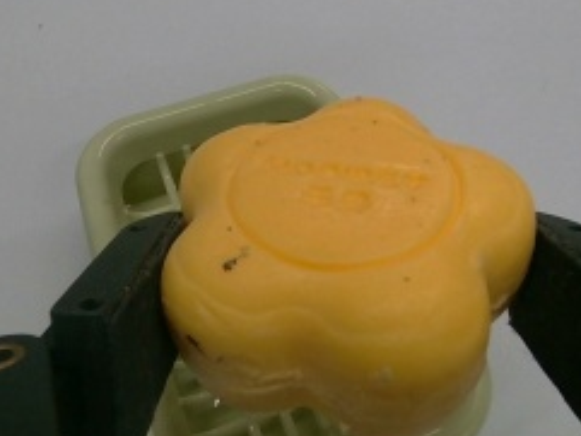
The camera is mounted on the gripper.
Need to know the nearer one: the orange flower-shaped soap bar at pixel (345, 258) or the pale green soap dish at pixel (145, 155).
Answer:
the orange flower-shaped soap bar
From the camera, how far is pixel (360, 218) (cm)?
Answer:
7.4 centimetres
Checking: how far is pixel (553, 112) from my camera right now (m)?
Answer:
0.209 metres
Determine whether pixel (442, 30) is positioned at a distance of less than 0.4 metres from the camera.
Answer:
yes
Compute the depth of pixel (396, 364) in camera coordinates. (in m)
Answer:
0.065 metres
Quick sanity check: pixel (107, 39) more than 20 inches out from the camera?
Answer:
no
